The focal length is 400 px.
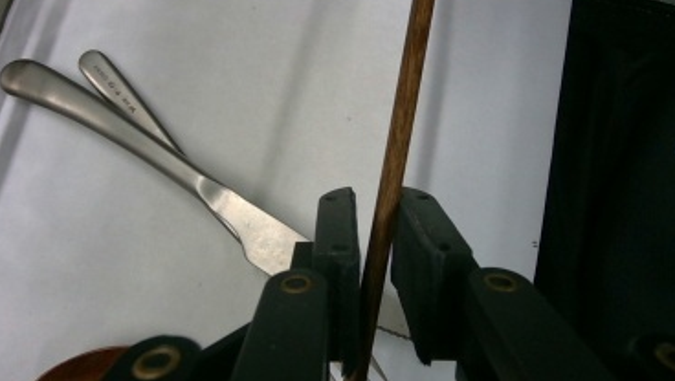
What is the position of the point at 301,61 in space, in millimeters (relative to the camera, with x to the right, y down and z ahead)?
(-17, -61, 189)

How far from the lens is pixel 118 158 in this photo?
0.18 metres

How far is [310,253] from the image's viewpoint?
8.5 centimetres

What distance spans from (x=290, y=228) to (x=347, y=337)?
0.299 ft

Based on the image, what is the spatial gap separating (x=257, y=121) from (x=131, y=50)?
0.07m

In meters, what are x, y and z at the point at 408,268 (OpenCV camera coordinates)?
(0.016, 0.017, 0.088)

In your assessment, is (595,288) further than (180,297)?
Yes

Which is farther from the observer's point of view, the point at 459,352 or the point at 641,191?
the point at 641,191

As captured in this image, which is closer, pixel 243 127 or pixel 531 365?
pixel 531 365

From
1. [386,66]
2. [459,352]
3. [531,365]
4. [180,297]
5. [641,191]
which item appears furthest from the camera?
[641,191]

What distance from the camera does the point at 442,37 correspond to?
0.19m

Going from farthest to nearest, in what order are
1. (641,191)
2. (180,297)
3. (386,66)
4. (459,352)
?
(641,191) > (386,66) > (180,297) > (459,352)

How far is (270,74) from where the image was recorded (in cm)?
18.7

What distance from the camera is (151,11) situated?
18.9cm

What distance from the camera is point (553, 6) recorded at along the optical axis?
0.20 metres

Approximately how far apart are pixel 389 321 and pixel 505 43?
14.5cm

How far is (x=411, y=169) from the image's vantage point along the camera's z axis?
18.3 centimetres

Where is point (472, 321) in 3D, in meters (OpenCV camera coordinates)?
(0.023, 0.022, 0.067)

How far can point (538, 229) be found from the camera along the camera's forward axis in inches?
7.13

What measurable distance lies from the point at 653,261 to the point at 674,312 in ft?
0.09

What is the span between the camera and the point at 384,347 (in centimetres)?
17.0

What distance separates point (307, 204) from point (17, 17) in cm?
16.1

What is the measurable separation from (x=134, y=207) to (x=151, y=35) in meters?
0.08
